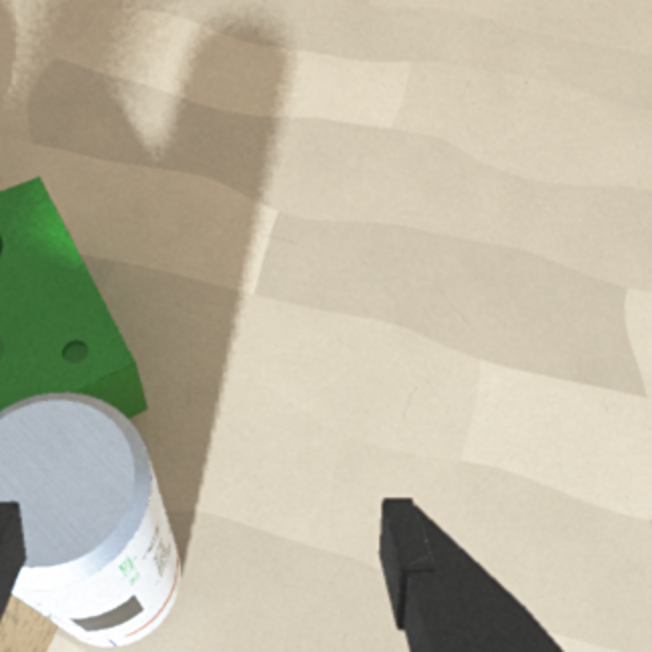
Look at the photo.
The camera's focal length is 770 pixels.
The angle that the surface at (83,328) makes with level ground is 0 degrees.
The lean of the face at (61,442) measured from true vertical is 90 degrees.
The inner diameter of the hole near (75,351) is 1.0 cm.
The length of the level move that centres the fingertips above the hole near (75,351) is 11.8 cm.
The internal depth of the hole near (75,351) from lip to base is 0.4 cm.
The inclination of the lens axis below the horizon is 61 degrees.
